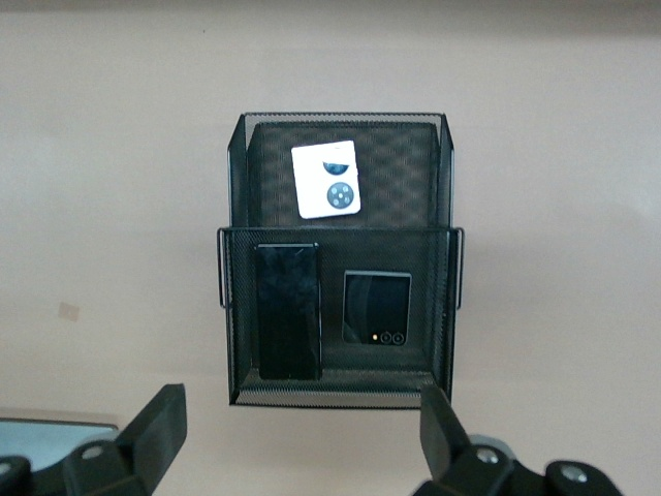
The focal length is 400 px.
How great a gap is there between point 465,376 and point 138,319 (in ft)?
1.61

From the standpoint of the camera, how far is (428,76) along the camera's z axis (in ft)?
1.76

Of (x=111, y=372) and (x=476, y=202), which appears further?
(x=111, y=372)

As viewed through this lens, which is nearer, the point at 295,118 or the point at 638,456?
the point at 295,118

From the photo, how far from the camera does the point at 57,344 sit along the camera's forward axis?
1.974 feet

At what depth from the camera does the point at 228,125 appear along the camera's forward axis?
1.817ft

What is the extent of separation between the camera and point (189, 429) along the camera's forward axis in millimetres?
612

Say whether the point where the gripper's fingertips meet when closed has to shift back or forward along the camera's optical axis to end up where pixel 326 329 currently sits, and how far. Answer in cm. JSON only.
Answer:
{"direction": "forward", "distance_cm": 29.7}

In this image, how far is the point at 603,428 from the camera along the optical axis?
0.59m

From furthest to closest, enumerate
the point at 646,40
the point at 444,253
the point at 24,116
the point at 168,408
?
1. the point at 24,116
2. the point at 646,40
3. the point at 444,253
4. the point at 168,408

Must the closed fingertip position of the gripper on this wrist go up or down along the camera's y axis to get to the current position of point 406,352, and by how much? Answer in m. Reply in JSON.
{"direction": "down", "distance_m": 0.089}

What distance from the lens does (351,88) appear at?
0.54 m

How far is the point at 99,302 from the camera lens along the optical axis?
1.940 ft

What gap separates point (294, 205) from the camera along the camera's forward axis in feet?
1.84

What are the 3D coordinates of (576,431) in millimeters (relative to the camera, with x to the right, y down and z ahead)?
(366, 273, 594)

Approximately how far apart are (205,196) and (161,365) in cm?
26.4

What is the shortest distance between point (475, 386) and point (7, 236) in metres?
0.73

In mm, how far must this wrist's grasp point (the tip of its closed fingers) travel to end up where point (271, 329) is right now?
291

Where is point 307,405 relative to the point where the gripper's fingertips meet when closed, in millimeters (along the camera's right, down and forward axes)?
(-18, 113, 278)

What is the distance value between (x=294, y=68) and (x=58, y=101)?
0.34 meters

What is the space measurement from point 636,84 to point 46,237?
0.85m

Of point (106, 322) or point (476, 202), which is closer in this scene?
point (476, 202)

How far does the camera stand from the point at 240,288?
0.45 meters

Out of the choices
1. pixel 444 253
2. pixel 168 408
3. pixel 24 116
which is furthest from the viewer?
pixel 24 116

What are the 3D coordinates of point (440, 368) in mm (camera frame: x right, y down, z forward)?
(124, 138, 462)

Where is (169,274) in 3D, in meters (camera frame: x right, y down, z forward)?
(-0.239, 0.036, 0.583)

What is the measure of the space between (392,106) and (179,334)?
45.0cm
